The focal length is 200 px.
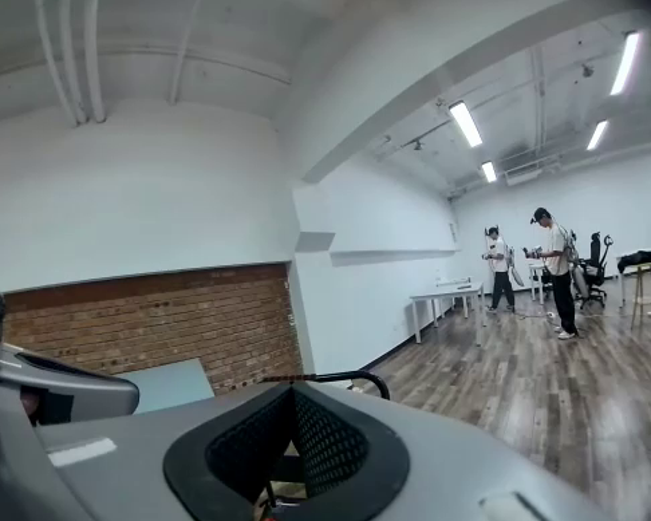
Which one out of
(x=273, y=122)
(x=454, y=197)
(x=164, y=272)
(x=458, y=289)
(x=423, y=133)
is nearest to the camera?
(x=164, y=272)

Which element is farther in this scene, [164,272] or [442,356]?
[442,356]

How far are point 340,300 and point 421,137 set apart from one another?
8.994 feet

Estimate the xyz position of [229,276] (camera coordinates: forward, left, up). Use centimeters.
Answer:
(148.3, 76.3, -11.9)

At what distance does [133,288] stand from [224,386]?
3.287ft

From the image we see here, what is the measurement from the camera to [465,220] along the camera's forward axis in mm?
5338

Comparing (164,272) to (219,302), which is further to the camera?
(219,302)

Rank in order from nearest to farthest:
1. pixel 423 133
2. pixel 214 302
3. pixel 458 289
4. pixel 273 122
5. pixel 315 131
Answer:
1. pixel 214 302
2. pixel 315 131
3. pixel 273 122
4. pixel 458 289
5. pixel 423 133

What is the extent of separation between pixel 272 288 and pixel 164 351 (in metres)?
1.010

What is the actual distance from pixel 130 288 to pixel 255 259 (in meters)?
0.955

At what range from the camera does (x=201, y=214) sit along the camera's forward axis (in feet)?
4.312

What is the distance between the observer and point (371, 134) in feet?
4.474

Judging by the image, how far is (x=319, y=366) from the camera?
63.22 inches

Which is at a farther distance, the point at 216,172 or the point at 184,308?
the point at 216,172

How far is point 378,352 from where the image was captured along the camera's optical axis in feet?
7.929

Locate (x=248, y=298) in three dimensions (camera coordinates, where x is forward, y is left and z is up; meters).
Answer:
(1.545, 0.631, -0.304)

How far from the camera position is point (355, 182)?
2.759 metres

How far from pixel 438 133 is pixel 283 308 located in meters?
3.837

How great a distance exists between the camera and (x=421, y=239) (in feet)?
12.236

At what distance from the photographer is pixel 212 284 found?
1377 mm

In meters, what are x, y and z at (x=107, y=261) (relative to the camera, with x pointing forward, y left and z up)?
(0.833, 1.351, 0.038)

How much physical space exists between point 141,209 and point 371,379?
1661 millimetres

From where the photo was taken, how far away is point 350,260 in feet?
7.977
